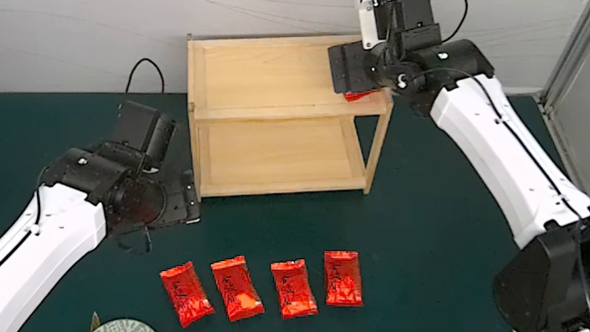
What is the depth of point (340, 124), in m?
1.17
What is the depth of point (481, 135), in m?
0.61
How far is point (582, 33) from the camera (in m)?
1.13
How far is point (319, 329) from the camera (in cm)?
92.9
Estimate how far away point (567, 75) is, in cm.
120.0
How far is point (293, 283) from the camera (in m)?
0.95
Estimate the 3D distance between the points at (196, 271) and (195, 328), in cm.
9.2
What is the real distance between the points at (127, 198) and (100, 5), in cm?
60.9
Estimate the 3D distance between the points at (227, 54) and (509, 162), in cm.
53.9
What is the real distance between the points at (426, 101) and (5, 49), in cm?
83.9
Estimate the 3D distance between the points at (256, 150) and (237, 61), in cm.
19.4
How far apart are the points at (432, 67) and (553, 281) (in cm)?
24.0
